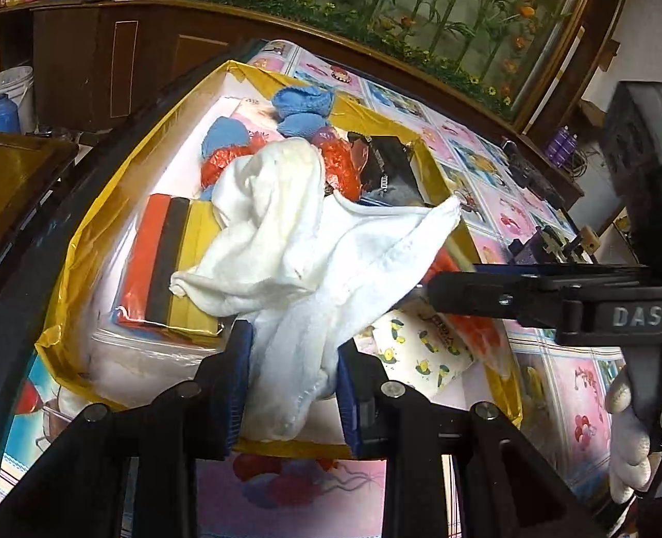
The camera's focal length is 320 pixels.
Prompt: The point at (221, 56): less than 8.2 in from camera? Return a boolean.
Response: False

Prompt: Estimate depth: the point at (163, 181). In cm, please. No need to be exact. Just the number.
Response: 18

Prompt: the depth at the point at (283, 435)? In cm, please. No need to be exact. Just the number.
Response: 10

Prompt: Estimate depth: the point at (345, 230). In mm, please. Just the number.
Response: 130

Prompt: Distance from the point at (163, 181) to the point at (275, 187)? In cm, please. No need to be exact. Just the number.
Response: 10

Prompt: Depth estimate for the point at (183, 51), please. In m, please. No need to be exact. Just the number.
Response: 1.00

